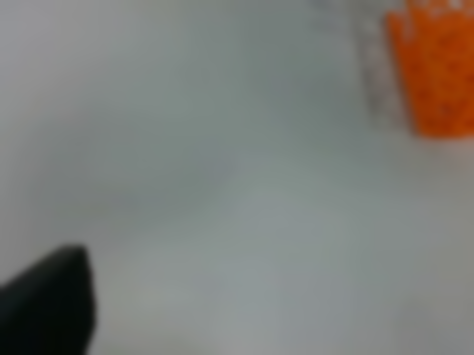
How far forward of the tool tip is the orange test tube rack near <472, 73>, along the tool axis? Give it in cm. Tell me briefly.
31.6 cm from the fingertips.
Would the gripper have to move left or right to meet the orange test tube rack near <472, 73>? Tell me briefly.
Right, judging by the image.
